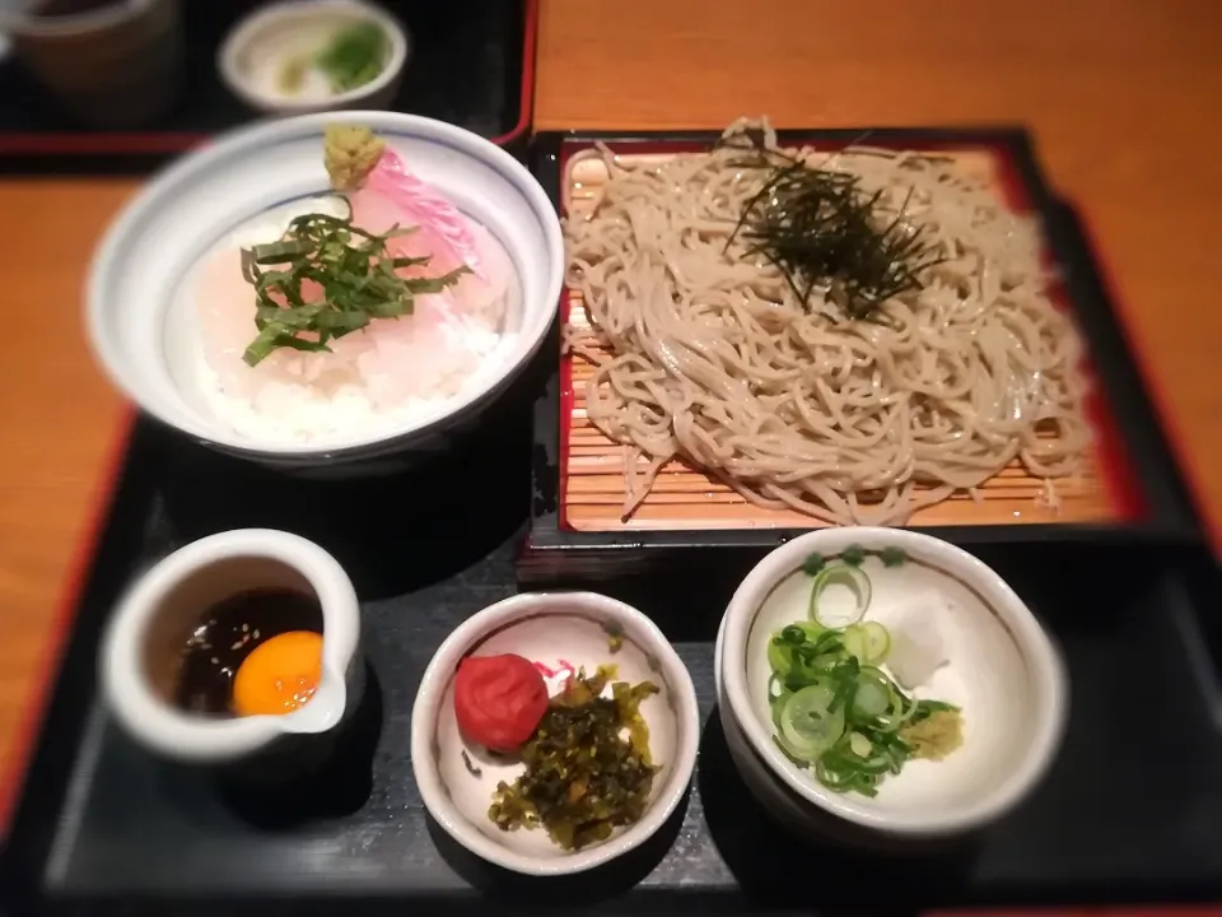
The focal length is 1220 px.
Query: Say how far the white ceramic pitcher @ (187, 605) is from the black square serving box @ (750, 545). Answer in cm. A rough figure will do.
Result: 17
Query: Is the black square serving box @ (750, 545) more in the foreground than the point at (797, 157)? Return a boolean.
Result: true
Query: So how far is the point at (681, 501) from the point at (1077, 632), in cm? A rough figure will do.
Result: 13
